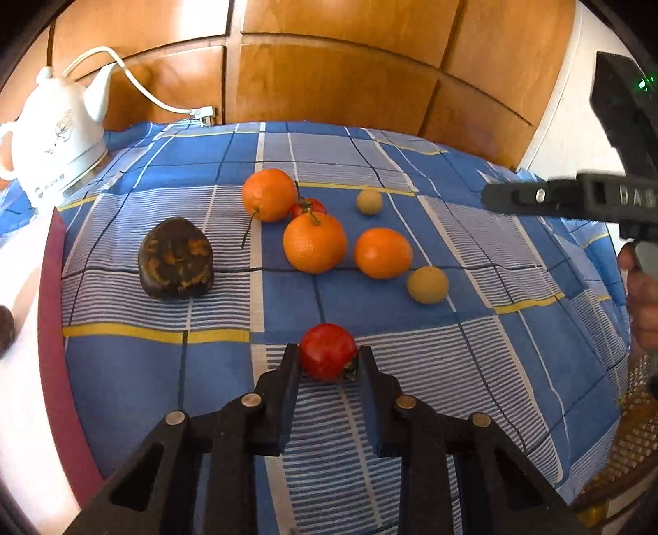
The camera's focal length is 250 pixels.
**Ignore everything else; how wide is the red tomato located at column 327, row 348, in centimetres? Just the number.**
2.4

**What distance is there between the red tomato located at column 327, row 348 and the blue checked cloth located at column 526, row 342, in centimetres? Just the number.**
16.9

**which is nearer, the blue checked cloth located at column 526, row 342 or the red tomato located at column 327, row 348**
red tomato

